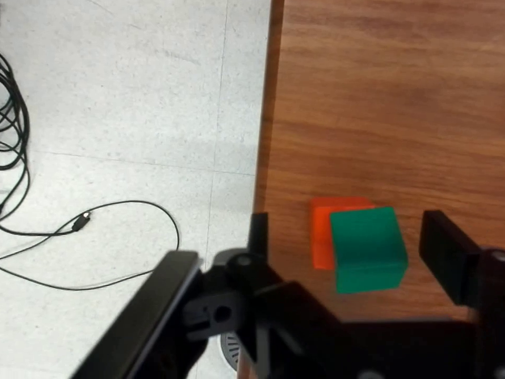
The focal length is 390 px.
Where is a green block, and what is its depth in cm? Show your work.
Position in the image: (369, 248)
Edges: (365, 209), (373, 290)
Apparent size = √((373 - 365)² + (290 - 209)²) = 81 px
True size ≈ 3.5 cm
Distance = focal length × true size / apparent size = 390 × 3.5 / 81 = 16.9 cm
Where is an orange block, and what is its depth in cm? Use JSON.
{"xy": [324, 206], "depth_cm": 18.2}
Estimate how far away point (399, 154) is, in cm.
20.4
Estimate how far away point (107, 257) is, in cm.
99.1
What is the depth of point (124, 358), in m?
0.08
